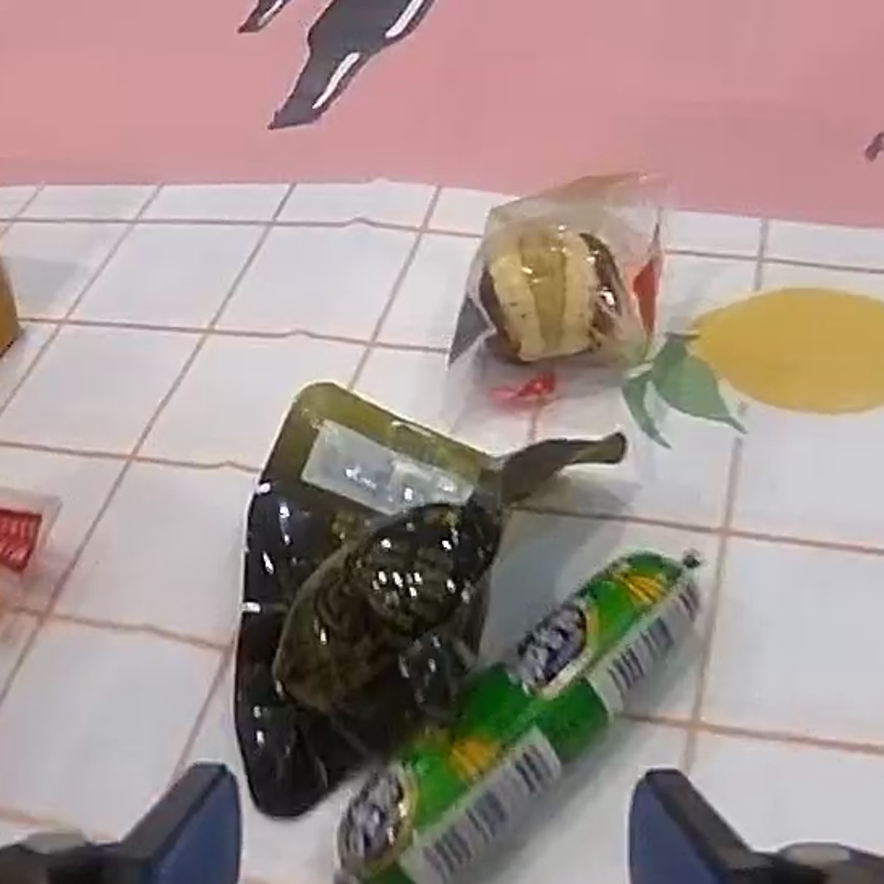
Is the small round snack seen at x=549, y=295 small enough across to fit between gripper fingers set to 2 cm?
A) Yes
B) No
B
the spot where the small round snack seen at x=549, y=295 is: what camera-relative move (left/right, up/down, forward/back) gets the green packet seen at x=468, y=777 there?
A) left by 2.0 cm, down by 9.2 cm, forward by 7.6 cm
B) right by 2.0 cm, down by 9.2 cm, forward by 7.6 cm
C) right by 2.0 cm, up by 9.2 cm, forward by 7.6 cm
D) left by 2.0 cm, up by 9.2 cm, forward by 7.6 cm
C
